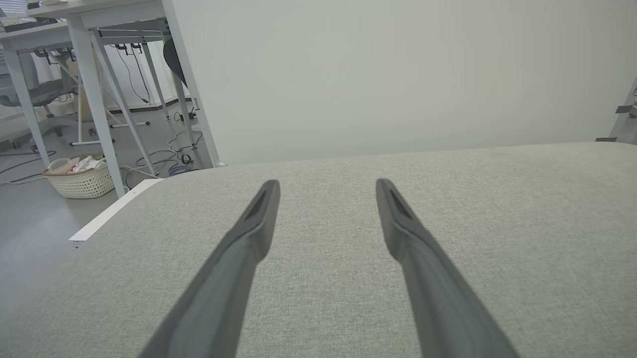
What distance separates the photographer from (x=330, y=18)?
583 millimetres

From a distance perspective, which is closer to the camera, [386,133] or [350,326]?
[350,326]

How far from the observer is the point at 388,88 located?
65.3cm

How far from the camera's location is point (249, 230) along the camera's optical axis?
7.7 cm

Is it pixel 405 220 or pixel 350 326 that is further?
pixel 350 326

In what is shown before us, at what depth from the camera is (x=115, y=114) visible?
101.82 inches

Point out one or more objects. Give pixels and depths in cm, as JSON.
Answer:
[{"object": "woven basket", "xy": [79, 181], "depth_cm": 115.6}]

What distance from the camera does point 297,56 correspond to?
633 mm

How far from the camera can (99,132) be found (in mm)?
958

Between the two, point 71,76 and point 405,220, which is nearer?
point 405,220

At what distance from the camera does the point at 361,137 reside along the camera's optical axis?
28.76 inches

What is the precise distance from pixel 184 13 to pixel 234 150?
15.43 inches

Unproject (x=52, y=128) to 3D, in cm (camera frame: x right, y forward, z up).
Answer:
(-268.9, 229.5, 42.1)

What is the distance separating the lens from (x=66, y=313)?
0.237 meters

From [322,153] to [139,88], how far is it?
8.560 ft

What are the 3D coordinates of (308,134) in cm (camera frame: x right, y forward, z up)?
(-3.3, 74.2, 10.8)

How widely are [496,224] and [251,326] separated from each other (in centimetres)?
29.6

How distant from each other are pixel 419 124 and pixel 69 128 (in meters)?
3.353
